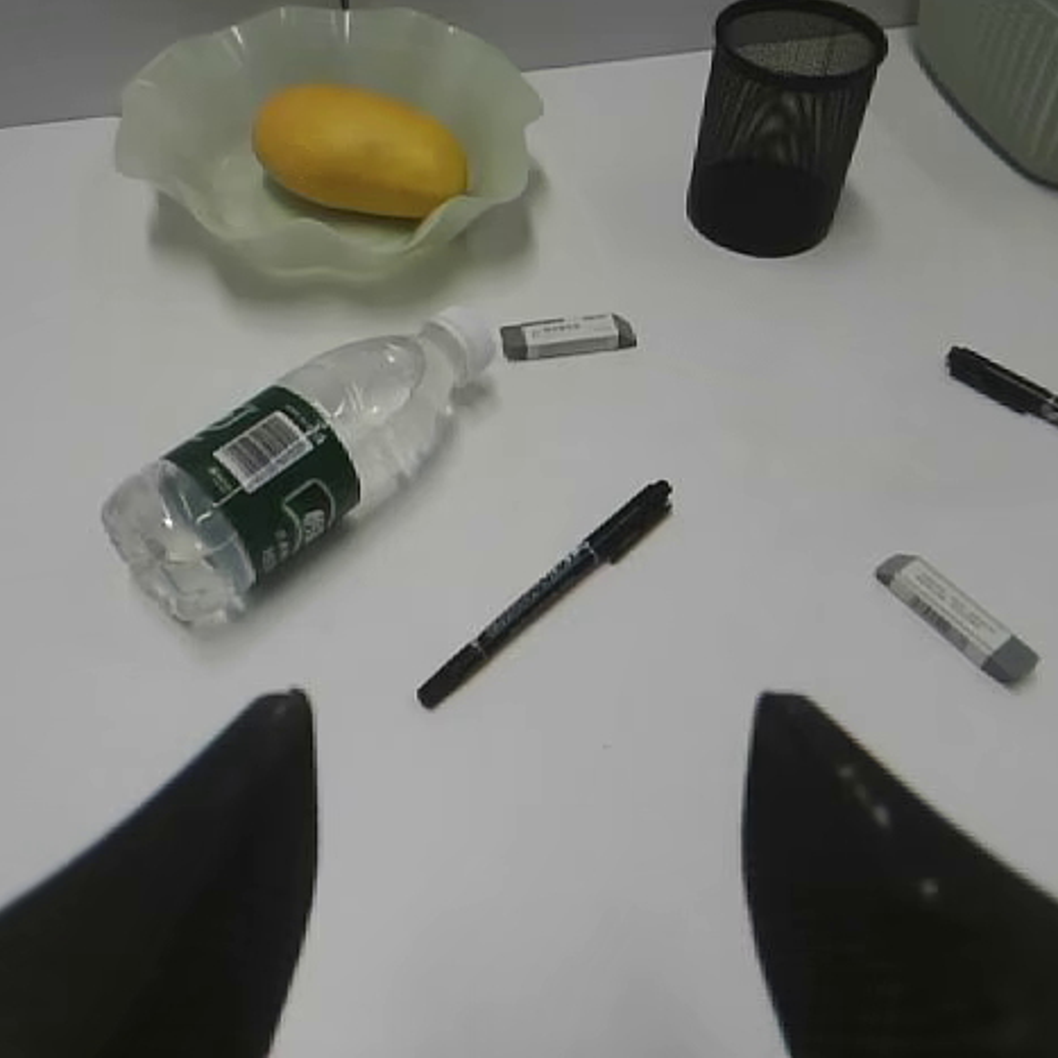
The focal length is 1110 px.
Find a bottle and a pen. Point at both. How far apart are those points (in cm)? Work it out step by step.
Bottle: pixel (329, 440), depth ≈ 41.4 cm
Pen: pixel (606, 547), depth ≈ 43.8 cm
Difference in the image plane ≈ 11.3 cm
Depth difference = 43.8 - 41.4 = 2.4 cm
Straight-line distance = √(difference in the image plane² + depth difference²) = √(11.3² + 2.4²) = 11.6 cm
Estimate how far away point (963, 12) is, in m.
0.622
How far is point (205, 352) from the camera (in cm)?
51.6
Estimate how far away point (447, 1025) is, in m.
0.330
